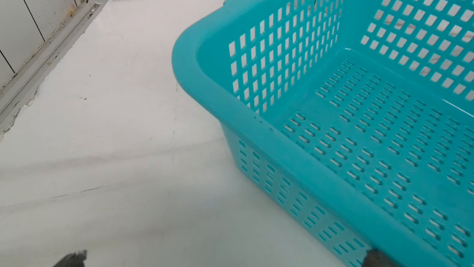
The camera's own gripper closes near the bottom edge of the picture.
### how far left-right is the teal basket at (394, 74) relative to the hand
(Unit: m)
0.182 m to the right or so.

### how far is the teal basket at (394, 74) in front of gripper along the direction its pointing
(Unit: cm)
It's 20.7 cm.

